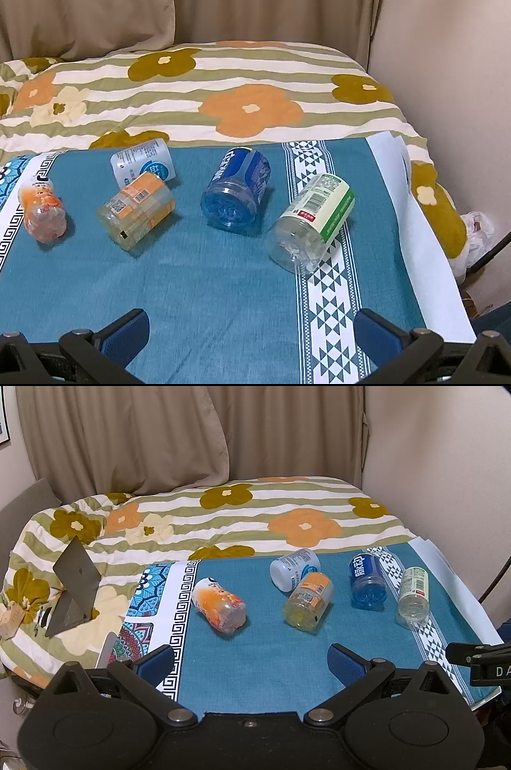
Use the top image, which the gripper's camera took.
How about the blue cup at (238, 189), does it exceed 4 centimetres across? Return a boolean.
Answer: true
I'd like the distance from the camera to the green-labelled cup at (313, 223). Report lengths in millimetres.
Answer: about 317 millimetres
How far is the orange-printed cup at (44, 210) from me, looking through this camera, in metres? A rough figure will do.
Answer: about 0.34 metres
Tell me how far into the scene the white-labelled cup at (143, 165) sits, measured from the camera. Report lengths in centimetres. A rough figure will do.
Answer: about 38 centimetres
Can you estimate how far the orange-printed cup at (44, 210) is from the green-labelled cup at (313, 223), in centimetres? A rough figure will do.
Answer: about 32 centimetres
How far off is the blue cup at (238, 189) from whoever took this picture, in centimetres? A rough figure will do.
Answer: about 34 centimetres
